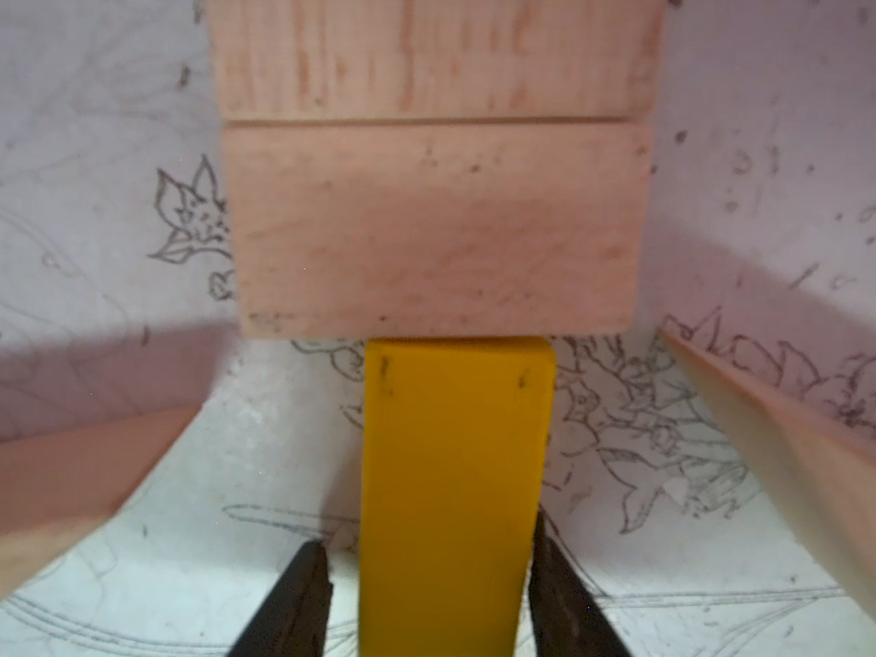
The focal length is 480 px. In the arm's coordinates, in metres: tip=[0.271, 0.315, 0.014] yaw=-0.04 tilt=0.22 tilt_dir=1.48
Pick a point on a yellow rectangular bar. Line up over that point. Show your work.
Yellow rectangular bar: pixel (456, 399)
Spot straight below the gripper: (432, 570)
Offset right in the image: about 0.002 m
Offset up in the image: about 0.039 m
Image right, in the arm's axes = (cos(yaw), sin(yaw)) = (cos(-0.04), sin(-0.04)) = (0.999, -0.040)
Image up, in the arm's axes = (-sin(yaw), cos(yaw)) = (0.040, 0.999)
Move = offset right * image right + offset up * image up = 0.002 * (0.999, -0.040) + 0.039 * (0.040, 0.999) = (0.004, 0.039) m
Goal = tip + move = (0.271, 0.315) + (0.004, 0.039) = (0.275, 0.354) m
Length of the move = sqrt(0.004^2 + 0.039^2) = 0.039 m
Lined up already (within 0.02 m)? 0.039 >= 0.02, so no
